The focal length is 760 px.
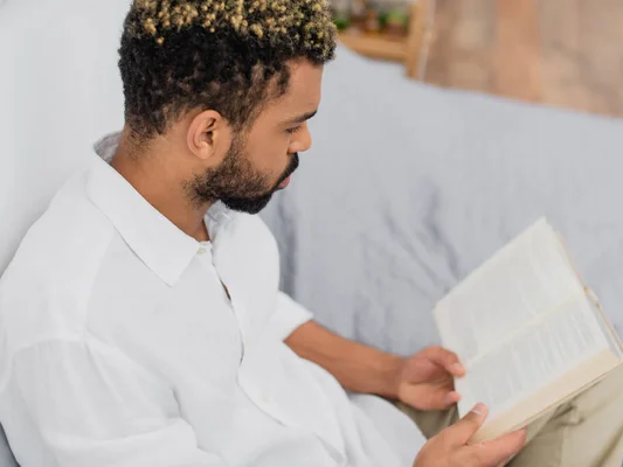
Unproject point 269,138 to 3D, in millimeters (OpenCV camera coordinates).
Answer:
(-43, -98, 788)

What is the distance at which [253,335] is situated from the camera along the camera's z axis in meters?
0.91

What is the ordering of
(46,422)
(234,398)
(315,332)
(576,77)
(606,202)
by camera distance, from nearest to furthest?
1. (46,422)
2. (234,398)
3. (315,332)
4. (606,202)
5. (576,77)

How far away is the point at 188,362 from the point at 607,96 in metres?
2.21

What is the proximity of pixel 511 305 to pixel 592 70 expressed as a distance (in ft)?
6.52

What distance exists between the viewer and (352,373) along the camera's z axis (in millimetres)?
1107

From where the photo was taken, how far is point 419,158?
1.45 metres

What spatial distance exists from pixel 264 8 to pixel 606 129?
1.08 meters

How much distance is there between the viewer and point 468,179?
1446mm

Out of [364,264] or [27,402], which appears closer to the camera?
[27,402]

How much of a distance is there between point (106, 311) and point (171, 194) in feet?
0.48

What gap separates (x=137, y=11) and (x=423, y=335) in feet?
2.36

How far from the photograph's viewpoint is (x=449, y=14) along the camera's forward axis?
2.98m

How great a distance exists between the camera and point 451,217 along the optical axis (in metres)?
1.38

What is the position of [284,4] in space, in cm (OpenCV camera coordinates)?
(-2, -21, 71)

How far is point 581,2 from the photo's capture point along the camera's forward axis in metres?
3.10

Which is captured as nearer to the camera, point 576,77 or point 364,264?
point 364,264

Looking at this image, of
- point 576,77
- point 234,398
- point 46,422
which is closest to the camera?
point 46,422

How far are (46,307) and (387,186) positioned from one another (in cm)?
83

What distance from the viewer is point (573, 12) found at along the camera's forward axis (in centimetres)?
303

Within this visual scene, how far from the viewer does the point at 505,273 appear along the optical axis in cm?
103

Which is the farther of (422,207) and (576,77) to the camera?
(576,77)

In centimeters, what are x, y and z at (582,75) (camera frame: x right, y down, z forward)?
(96, -56, 268)
